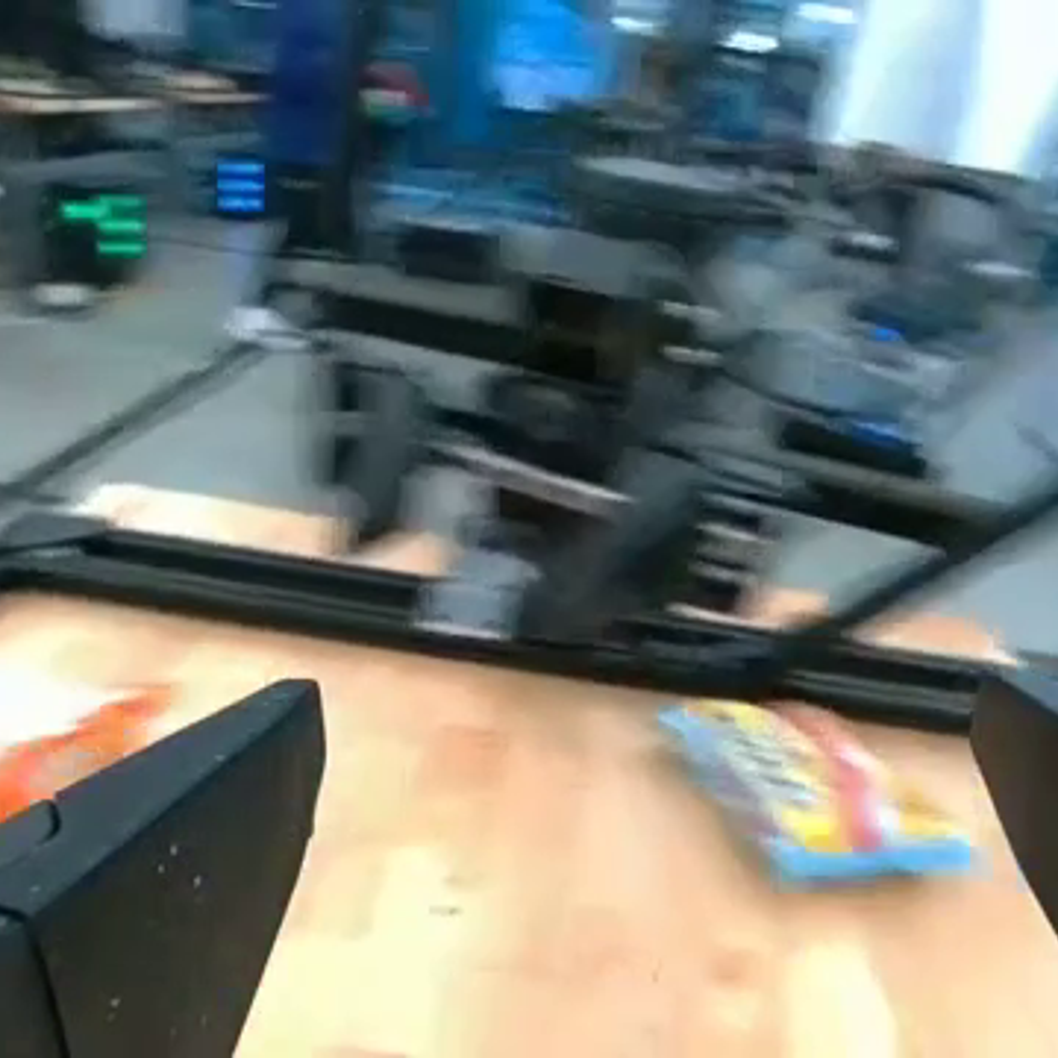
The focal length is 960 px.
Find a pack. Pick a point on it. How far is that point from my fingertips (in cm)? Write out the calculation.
Where the fingertips would meet: at (642, 705), depth ≈ 11.0 cm
Pack: at (818, 792), depth ≈ 48.2 cm
Forward = object depth - fingertip depth = 48.2 - 11.0 = 37.2 cm
Right of the fingertips ≈ 12.4 cm
Down from the fingertips ≈ 10.9 cm
Distance = √(forward² + right² + down²) = √(37.2² + 12.4² + 10.9²) = 40.7 cm
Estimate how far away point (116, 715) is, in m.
0.35
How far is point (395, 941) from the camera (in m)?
0.42
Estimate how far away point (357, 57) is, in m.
0.95
